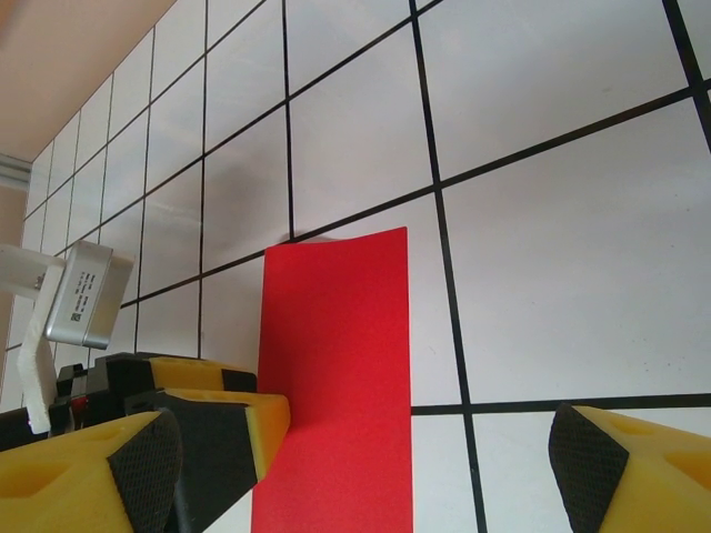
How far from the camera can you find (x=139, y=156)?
17.09 inches

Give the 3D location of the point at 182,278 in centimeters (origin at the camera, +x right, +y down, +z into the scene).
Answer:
(-13.5, 0.5, 34.2)

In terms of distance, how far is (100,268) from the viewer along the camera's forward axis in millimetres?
183

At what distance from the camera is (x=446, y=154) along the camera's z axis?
0.206 m

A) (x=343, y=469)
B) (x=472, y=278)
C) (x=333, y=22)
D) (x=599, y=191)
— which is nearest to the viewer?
(x=599, y=191)

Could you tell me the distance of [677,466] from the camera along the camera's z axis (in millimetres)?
69

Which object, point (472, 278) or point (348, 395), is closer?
point (472, 278)

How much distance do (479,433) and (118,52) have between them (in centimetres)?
57.4

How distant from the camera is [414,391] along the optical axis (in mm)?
197

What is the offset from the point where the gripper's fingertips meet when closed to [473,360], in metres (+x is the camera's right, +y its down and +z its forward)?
(0.047, 0.003, 0.089)

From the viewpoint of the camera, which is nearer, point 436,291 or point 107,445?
point 107,445

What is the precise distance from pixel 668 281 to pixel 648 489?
104 millimetres

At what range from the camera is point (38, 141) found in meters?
0.671

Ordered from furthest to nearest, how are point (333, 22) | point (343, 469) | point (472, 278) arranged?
point (333, 22), point (343, 469), point (472, 278)

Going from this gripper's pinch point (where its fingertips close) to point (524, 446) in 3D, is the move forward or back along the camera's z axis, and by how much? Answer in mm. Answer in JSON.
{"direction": "forward", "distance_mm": 71}

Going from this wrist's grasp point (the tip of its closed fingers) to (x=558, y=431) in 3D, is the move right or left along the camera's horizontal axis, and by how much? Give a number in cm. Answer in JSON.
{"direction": "right", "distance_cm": 4.0}

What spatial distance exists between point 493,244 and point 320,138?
133mm

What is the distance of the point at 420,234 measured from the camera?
0.684 ft

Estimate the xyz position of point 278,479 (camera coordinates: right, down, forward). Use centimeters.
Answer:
(-4.3, 11.5, 24.2)

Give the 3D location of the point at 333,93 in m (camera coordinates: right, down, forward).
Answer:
(-0.013, -0.107, 0.263)

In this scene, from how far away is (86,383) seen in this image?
0.203 metres

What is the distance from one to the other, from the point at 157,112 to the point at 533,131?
0.373 metres

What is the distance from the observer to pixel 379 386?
0.209 metres

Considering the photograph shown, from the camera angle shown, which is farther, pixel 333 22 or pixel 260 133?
pixel 260 133

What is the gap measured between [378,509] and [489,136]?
175 mm

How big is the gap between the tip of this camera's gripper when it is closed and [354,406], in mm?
128

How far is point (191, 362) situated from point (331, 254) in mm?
104
